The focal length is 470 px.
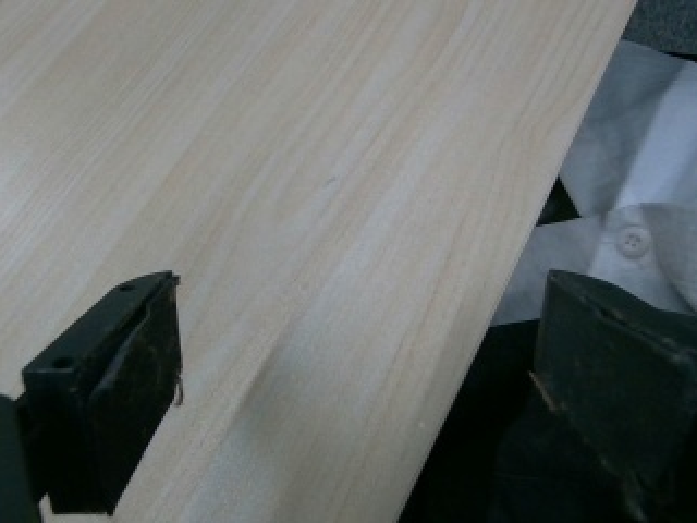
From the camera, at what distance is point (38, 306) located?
0.452 feet

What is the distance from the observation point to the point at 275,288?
0.427ft

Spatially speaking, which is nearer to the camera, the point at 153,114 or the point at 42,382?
the point at 42,382

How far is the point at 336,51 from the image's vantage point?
0.529ft

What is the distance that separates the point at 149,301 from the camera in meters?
0.082

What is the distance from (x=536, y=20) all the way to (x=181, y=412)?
0.160m

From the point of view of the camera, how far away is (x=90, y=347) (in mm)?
65

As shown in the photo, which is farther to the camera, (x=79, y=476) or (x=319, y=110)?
(x=319, y=110)

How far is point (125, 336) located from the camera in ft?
0.241

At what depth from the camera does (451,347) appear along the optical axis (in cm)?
11.8

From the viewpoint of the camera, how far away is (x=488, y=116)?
0.143m

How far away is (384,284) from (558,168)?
0.058 m

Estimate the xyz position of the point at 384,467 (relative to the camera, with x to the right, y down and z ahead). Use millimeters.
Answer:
(8, 47, 109)

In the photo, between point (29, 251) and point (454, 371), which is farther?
point (29, 251)

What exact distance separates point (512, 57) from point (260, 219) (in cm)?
9.3

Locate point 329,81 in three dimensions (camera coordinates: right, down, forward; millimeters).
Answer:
(-6, -59, 156)

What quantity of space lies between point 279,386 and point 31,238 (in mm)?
99
